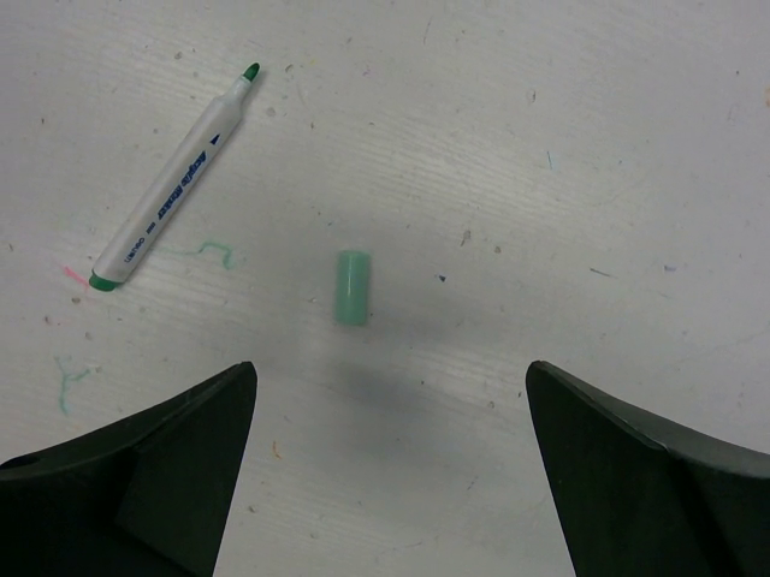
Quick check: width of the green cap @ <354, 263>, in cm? 1.4 cm
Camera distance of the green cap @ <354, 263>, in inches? 8.0 in
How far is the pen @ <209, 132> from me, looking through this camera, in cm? 18.6 cm
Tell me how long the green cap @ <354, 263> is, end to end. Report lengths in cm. 3.3 cm
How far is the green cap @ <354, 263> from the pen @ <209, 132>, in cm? 7.7 cm
